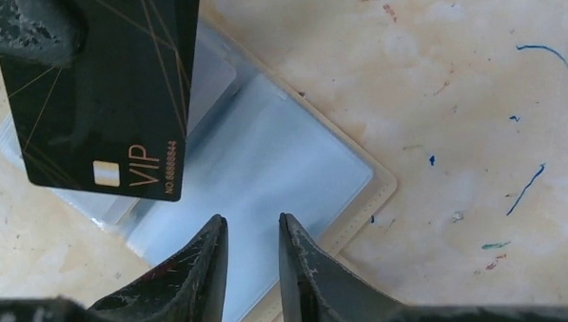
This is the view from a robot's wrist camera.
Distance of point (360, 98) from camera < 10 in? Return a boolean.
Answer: true
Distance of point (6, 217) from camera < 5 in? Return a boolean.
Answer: false
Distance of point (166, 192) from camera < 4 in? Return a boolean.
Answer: false
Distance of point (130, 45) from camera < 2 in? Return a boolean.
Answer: false
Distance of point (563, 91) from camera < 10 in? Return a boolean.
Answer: true
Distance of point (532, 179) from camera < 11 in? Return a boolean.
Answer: true
